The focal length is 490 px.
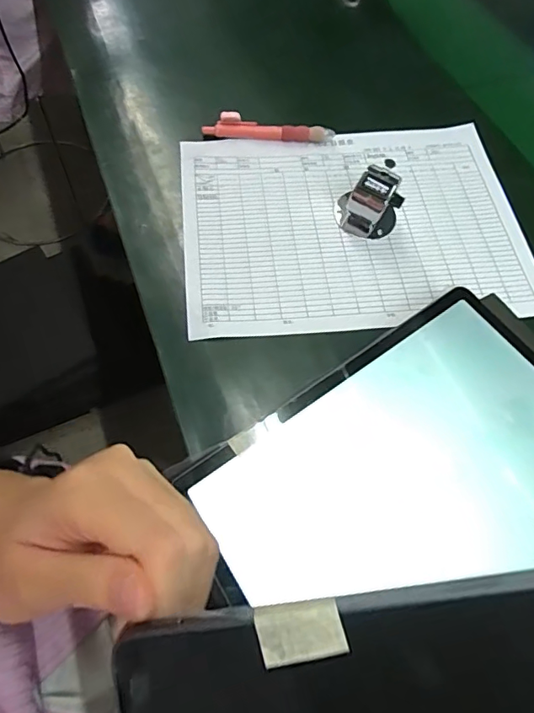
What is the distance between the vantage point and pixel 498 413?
0.338 meters

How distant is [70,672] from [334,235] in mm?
375

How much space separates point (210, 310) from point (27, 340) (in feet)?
2.376

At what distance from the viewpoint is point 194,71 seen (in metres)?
0.477

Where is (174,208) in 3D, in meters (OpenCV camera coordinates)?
(-0.083, -0.135, 0.413)

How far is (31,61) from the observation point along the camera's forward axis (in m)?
0.765

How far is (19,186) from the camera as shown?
51.30 inches

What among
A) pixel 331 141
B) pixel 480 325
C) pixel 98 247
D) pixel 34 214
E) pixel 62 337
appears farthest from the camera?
pixel 34 214

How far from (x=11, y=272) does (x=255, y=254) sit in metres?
0.700

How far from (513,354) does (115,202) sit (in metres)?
0.336

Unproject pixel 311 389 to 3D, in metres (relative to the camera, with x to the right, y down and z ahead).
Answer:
(0.027, 0.017, 0.334)

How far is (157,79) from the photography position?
1.553ft

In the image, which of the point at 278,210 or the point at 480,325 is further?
the point at 278,210

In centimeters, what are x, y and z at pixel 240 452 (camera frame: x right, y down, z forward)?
(-1.8, 5.4, 31.6)

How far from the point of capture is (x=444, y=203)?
0.443 metres

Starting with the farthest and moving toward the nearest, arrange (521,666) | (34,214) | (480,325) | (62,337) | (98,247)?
1. (34,214)
2. (98,247)
3. (62,337)
4. (480,325)
5. (521,666)

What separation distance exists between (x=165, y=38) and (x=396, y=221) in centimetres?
35.0

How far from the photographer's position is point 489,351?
35.3 centimetres

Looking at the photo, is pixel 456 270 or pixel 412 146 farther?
pixel 412 146

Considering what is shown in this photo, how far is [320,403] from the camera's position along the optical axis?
332 millimetres

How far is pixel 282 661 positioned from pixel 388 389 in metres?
0.211

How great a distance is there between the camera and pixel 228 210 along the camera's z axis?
0.419 meters

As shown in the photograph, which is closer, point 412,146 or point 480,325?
point 480,325
